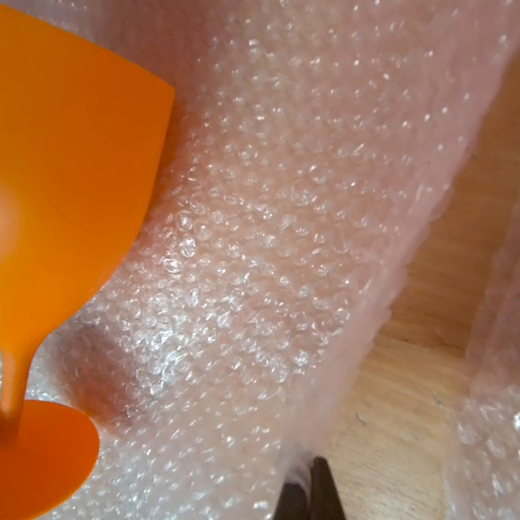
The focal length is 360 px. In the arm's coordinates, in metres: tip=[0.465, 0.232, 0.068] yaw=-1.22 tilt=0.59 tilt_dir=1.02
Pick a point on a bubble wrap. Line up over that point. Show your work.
Bubble wrap: at (332, 70)
Spot straight below the gripper: (360, 418)
Error right in the image ≈ -0.009 m
Error up in the image ≈ 0.121 m
Image right, in the arm's axes = (cos(yaw), sin(yaw)) = (cos(-1.22), sin(-1.22)) = (0.344, -0.939)
Image up, in the arm's axes = (-sin(yaw), cos(yaw)) = (0.939, 0.344)
Move = error right * image right + error up * image up = -0.009 * (0.344, -0.939) + 0.121 * (0.939, 0.344) = (0.111, 0.050) m
New position = tip + move = (0.465, 0.232) + (0.111, 0.050) = (0.576, 0.282) m
Distance to move = sqrt(0.111^2 + 0.050^2) = 0.122 m
Lined up already (within 0.02 m)? 0.122 >= 0.02, so no
